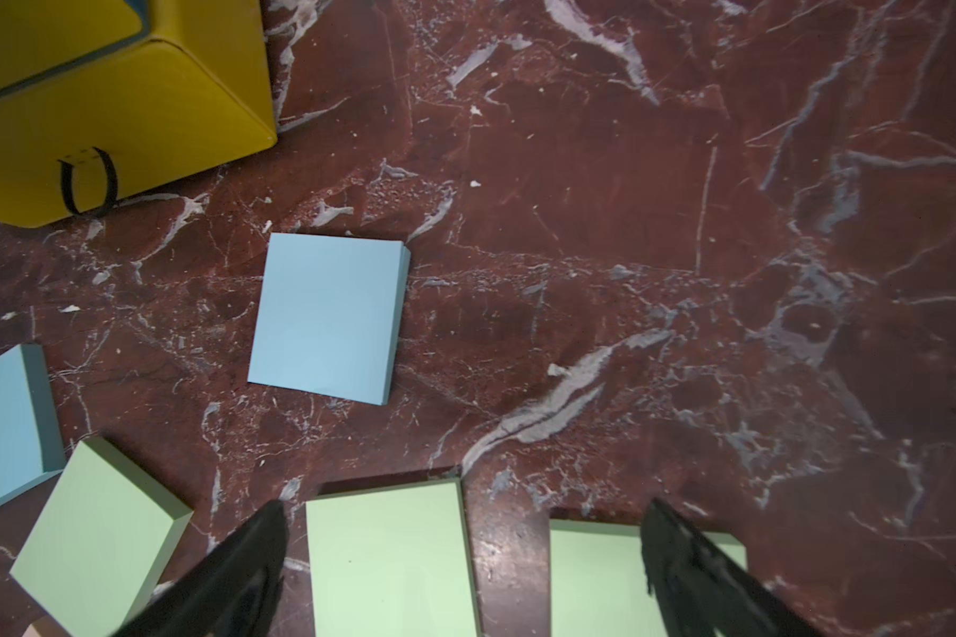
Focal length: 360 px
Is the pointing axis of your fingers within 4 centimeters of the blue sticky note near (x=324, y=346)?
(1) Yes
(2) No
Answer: 2
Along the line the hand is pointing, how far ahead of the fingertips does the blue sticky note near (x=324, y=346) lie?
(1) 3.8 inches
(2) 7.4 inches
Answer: 1
